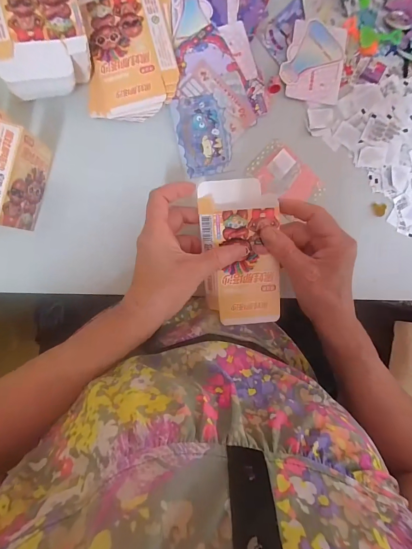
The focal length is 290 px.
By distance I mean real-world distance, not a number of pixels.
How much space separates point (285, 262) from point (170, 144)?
0.613 ft

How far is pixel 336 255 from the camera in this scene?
0.869 feet

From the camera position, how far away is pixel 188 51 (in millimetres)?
320

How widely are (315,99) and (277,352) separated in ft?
0.973

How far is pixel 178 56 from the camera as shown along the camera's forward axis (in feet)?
1.048

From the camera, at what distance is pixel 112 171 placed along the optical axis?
33.1 centimetres

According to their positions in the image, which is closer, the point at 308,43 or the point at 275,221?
the point at 275,221

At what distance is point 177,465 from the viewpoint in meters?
0.169

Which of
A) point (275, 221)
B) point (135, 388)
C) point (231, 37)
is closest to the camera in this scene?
point (135, 388)

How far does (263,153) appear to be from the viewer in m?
0.337

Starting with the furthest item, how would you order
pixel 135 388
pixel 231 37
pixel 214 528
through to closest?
pixel 231 37 → pixel 135 388 → pixel 214 528

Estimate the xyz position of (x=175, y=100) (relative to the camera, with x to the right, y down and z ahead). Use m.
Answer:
(-0.034, -0.194, 0.320)

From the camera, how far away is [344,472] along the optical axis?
0.191 m

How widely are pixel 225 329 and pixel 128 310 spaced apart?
0.346ft

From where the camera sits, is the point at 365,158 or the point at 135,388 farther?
the point at 365,158

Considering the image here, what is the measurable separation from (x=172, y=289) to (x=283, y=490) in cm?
15.8

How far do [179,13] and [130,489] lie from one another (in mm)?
437

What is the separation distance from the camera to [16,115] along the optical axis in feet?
1.007

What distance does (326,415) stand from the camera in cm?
23.3

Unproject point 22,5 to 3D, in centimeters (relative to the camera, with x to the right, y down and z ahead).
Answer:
(-16.4, -24.1, 25.7)

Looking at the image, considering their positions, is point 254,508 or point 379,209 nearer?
point 254,508

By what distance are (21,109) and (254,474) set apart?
405mm

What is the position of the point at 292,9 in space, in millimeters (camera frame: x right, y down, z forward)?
(100, -306, 332)
